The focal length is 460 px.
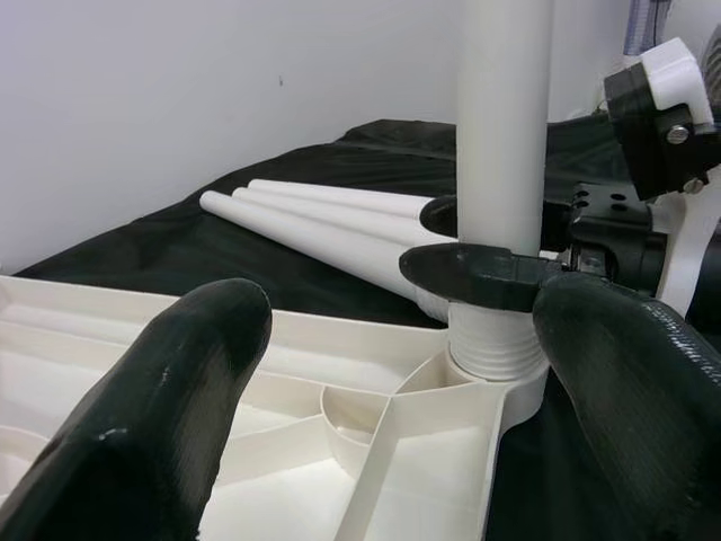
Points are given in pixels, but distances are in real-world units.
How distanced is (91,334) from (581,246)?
13.31 inches

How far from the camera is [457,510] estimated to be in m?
0.183

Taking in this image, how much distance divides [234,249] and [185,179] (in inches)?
6.98

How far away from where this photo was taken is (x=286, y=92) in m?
0.613

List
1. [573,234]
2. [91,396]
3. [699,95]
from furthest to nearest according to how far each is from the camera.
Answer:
[573,234] → [699,95] → [91,396]

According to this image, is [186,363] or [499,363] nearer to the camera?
[186,363]

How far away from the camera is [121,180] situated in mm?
500

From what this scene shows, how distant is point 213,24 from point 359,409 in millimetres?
491

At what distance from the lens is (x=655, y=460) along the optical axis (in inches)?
2.52

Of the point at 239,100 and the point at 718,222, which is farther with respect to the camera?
the point at 239,100

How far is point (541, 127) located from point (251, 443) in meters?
0.195

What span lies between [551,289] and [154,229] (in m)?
0.482

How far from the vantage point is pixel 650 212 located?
18.3 cm

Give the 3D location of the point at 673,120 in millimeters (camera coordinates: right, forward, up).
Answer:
(99, 143, 48)

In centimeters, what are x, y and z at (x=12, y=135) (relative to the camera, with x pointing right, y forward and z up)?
(-33.6, 42.4, 12.7)

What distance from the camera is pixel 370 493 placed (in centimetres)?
19.0

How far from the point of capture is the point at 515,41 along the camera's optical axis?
16.0cm

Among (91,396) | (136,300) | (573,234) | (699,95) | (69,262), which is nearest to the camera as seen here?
(91,396)

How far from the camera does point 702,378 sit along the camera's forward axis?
0.061 metres

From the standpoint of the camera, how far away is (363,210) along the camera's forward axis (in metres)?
0.403

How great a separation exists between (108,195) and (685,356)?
55.1 cm

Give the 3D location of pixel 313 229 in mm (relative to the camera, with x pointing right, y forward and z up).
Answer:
(-44, 391, 34)

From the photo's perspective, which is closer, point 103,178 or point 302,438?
point 302,438
